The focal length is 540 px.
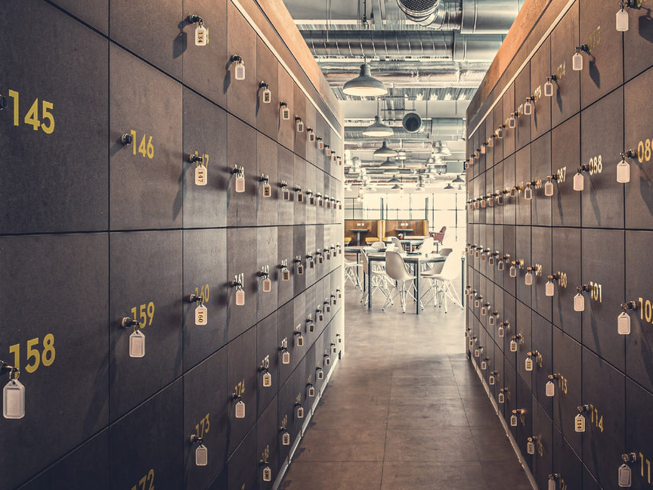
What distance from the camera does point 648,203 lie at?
1401 millimetres

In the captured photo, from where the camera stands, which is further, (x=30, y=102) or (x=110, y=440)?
(x=110, y=440)

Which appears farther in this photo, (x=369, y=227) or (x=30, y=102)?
(x=369, y=227)

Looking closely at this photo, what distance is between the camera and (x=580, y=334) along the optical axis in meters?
2.01

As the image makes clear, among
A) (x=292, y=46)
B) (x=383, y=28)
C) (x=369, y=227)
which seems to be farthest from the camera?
(x=369, y=227)

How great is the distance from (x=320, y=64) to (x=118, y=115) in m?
5.41

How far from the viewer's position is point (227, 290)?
2.19 meters

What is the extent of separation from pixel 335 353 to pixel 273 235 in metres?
2.62

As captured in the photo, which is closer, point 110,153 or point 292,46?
point 110,153

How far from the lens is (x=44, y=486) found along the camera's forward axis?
1.18 metres

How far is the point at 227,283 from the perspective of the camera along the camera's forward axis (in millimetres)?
2174

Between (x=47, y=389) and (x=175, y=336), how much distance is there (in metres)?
0.58

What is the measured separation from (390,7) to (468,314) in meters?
3.16

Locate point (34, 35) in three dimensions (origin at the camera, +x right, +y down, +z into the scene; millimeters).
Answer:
(-531, -391, 1078)

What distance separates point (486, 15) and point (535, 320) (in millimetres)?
2586

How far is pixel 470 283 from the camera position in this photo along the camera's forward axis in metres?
5.38

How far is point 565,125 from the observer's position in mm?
2121

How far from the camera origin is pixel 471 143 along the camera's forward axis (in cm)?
510

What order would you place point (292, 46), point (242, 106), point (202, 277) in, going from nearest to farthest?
point (202, 277) < point (242, 106) < point (292, 46)

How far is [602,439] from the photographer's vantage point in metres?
1.82

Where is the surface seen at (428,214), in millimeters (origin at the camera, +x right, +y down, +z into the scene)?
(4509, -1359, 23325)

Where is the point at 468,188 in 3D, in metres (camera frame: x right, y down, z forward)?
(1.50, -0.59, 5.50)

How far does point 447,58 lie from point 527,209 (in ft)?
7.54
